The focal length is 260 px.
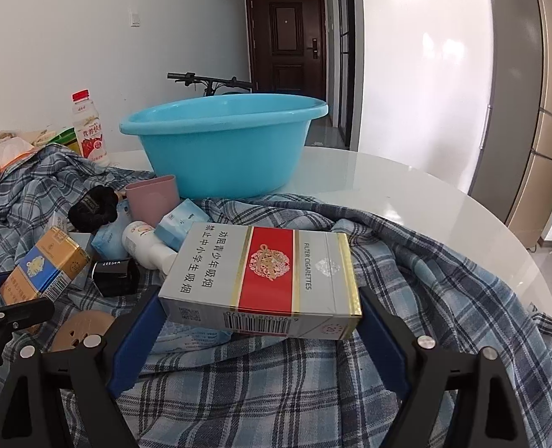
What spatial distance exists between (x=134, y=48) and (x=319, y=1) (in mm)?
3317

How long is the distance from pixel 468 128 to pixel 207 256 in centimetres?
190.1

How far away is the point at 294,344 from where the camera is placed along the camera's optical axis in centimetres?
18.3

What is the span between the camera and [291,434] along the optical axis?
0.416 ft

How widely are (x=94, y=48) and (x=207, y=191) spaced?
44.94 inches

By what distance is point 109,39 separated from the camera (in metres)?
0.810

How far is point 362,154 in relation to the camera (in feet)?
1.641

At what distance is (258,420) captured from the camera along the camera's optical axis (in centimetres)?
12.9

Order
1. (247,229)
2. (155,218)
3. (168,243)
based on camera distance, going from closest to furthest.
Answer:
1. (247,229)
2. (168,243)
3. (155,218)

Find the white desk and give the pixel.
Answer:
(405, 189)

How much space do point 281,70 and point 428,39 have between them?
9.902 ft

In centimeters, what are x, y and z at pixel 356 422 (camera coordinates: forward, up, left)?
(12.8, -13.2, -5.7)

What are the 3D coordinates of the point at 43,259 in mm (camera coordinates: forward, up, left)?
(138, -30, 181)

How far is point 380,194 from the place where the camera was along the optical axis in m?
0.372

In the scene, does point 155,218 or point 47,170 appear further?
point 47,170

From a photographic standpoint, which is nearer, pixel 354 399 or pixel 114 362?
pixel 114 362

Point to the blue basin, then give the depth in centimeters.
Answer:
(225, 143), 25.8 centimeters

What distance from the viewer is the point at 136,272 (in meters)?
0.228

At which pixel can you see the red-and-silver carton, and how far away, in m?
(263, 281), 0.110 m

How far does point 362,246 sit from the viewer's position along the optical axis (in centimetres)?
24.2
